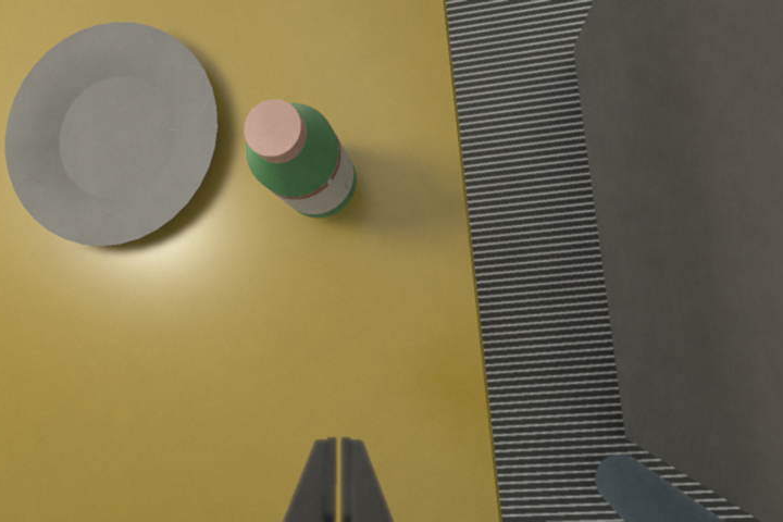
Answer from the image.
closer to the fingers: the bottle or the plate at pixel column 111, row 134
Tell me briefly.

Should be the bottle.

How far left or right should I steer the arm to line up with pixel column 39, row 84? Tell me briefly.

Probably 0.223 meters left.

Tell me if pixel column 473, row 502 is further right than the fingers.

yep

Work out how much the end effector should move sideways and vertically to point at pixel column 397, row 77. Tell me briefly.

The move is 0.038 meters right and 0.061 meters up.

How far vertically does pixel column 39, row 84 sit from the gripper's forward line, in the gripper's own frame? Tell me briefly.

About 0.056 meters up.

